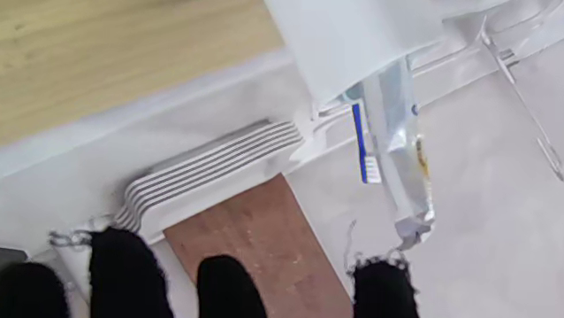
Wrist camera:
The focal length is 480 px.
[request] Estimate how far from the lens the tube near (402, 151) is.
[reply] 30.8 centimetres.
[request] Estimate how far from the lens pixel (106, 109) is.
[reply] 50.4 centimetres.
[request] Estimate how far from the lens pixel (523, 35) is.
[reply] 92.9 centimetres.
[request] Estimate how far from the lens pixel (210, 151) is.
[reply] 57.2 centimetres.
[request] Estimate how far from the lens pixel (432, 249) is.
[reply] 70.4 centimetres.
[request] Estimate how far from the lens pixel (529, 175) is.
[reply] 82.9 centimetres.
